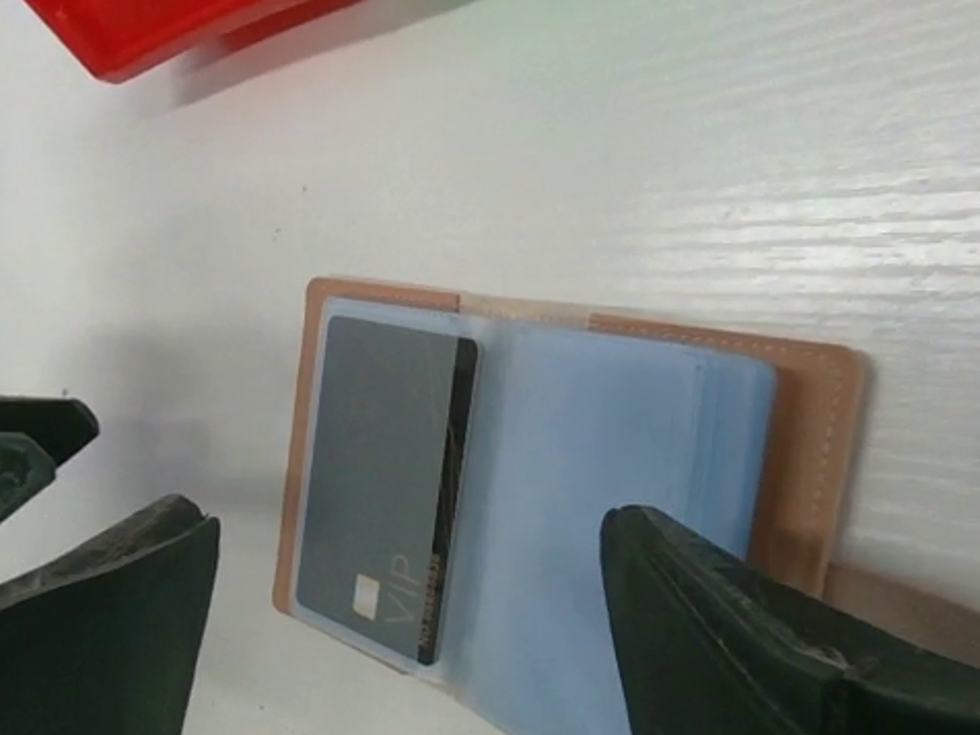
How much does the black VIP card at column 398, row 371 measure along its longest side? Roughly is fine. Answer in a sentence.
The overall length of the black VIP card at column 398, row 371 works out to 86 millimeters.
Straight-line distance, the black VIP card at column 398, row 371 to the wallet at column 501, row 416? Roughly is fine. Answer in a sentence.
The black VIP card at column 398, row 371 and the wallet at column 501, row 416 are 37 millimeters apart.
